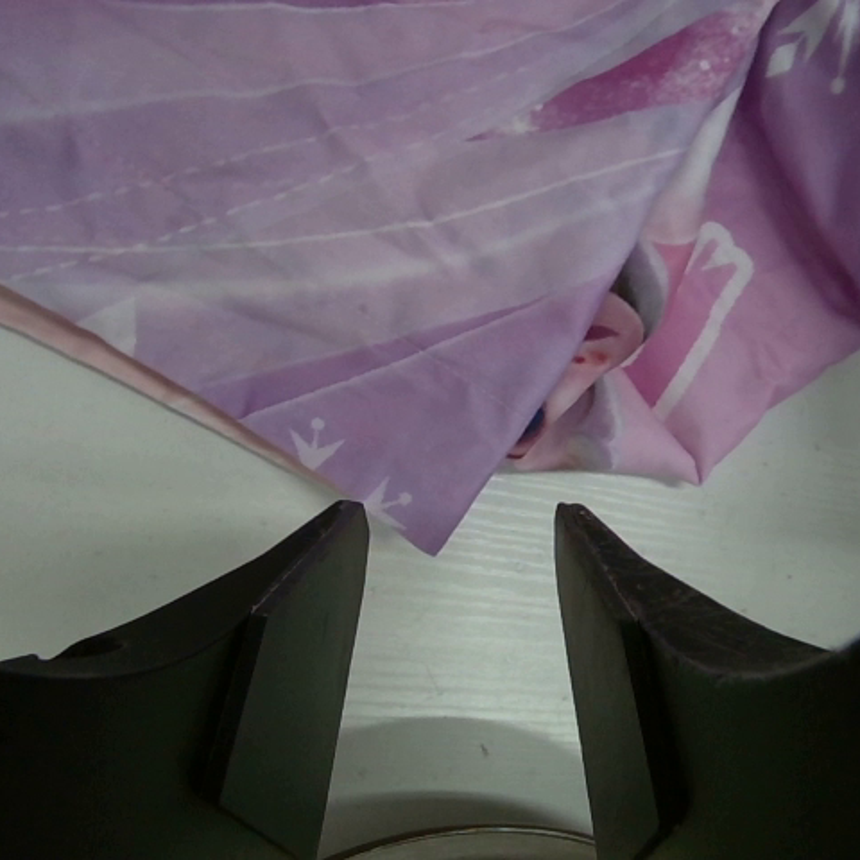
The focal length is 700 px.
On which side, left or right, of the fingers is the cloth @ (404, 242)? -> left
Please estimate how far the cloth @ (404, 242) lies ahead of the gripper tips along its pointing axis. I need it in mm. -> 90mm
